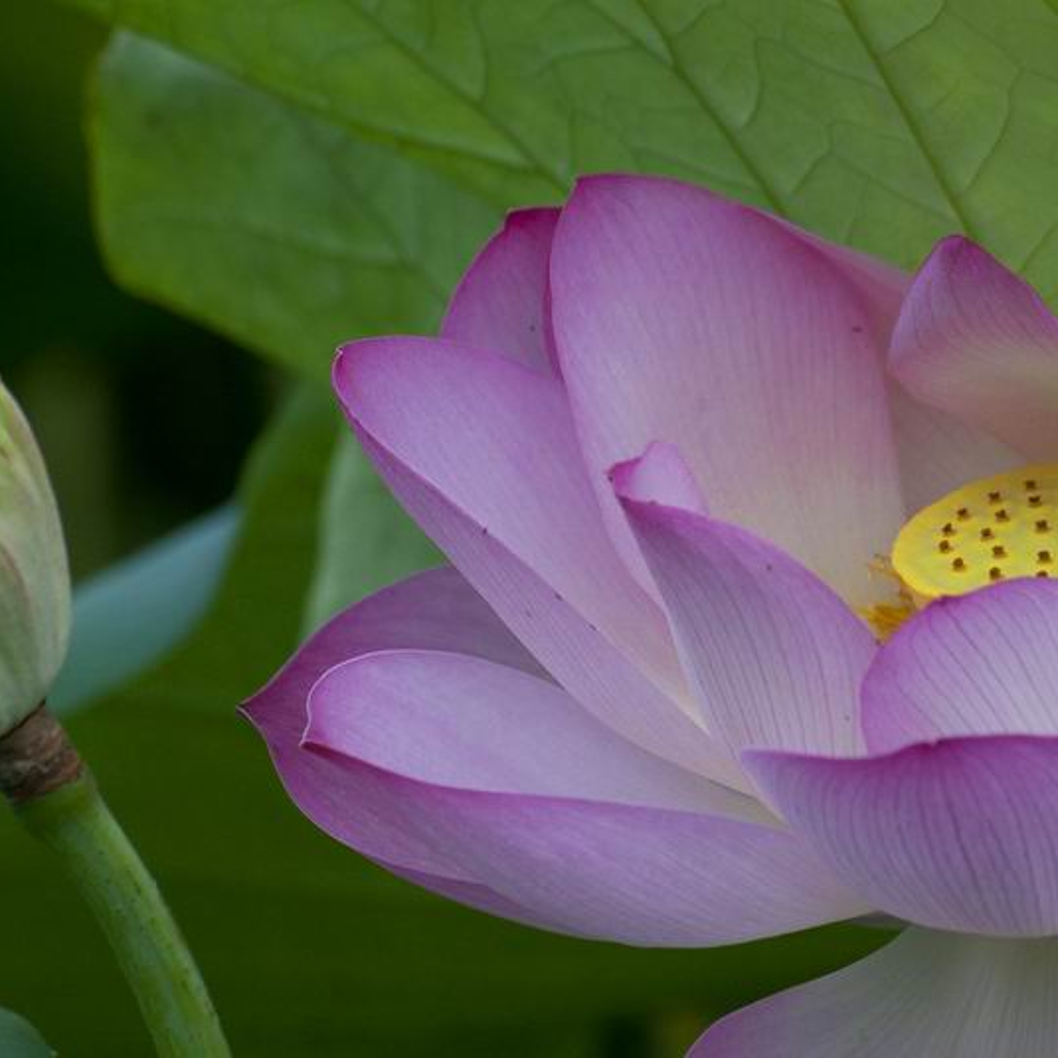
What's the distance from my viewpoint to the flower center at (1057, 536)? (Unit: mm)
603 mm
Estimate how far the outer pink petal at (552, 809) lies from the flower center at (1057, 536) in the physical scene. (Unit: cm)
11.7 cm
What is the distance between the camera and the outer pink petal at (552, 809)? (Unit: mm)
529 mm
